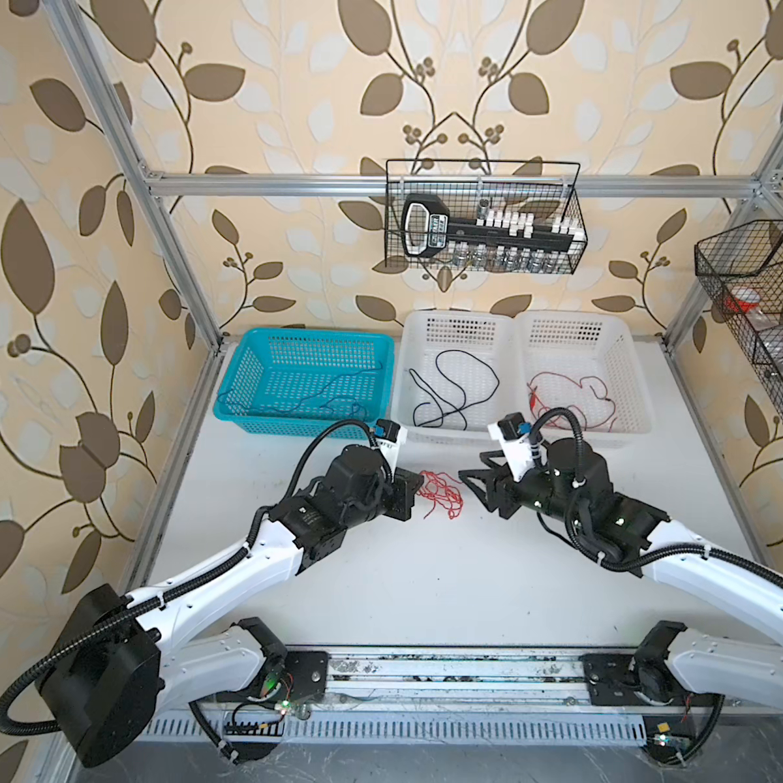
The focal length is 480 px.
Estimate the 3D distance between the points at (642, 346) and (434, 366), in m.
0.530
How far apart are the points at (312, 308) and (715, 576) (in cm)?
97.4
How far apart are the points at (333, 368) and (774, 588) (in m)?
0.904
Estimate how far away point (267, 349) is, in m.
1.129
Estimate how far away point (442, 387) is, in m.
1.128
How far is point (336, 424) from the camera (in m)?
0.759
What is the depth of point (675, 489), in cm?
96.0
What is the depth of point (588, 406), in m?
1.100
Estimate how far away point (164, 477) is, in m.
1.037
